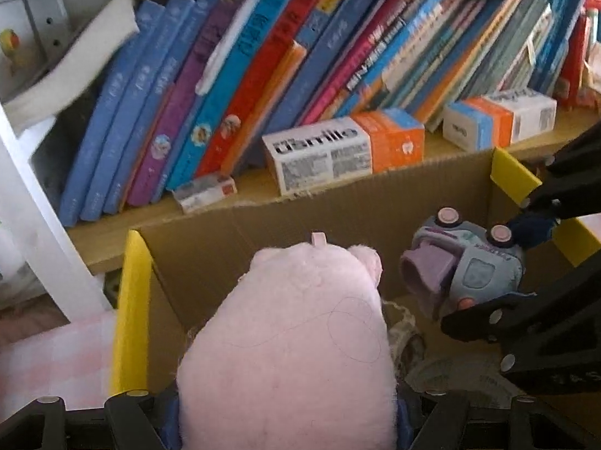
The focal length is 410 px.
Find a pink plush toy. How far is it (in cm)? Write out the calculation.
Pixel: (287, 382)
Edge pixels: (178, 369), (391, 362)
Size in pixels = sqrt((391 - 178)**2 + (369 - 362)**2) = 213 px
Actual size ~ 6.2 cm
Depth = focal length * actual size / size in pixels = 410 * 6.2 / 213 = 11.9 cm
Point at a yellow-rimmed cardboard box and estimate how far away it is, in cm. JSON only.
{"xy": [182, 265], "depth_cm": 24.9}
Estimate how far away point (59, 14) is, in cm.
38.0
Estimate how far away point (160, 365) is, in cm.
20.6
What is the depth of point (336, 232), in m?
0.25
